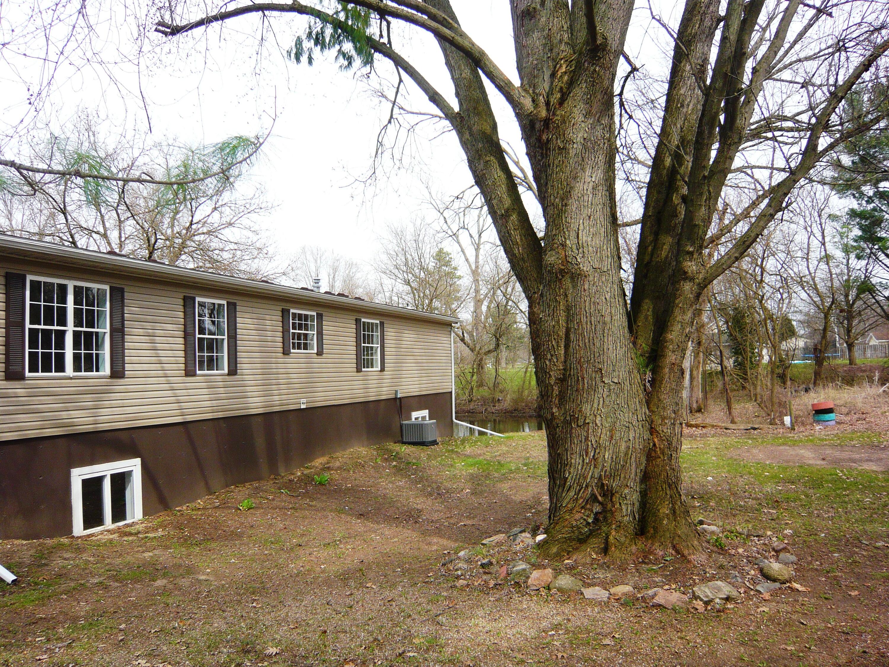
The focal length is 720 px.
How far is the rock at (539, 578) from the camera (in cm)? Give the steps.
Edge pixels: (527, 579), (553, 579)
Real size ≈ 19.6 cm
Size in the image = 553 − 527 = 26 px
Depth = focal length × real size / size in the image = 720 × 19.6 / 26 = 542.8 cm
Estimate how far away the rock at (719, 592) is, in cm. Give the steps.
Edge pixels: (694, 594), (738, 591)
Real size ≈ 31.5 cm
Size in the image = √((738 − 694)² + (594 − 591)²) = 44 px
Depth = focal length × real size / size in the image = 720 × 31.5 / 44 = 515.5 cm
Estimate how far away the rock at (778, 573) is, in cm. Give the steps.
Edge pixels: (760, 568), (792, 576)
Real size ≈ 25.8 cm
Size in the image = √((792 − 760)² + (576 − 568)²) = 33 px
Depth = focal length × real size / size in the image = 720 × 25.8 / 33 = 562.9 cm
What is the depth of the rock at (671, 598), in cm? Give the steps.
Edge pixels: (653, 597), (687, 605)
Real size ≈ 24.2 cm
Size in the image = √((687 − 653)² + (605 − 597)²) = 35 px
Depth = focal length × real size / size in the image = 720 × 24.2 / 35 = 497.8 cm
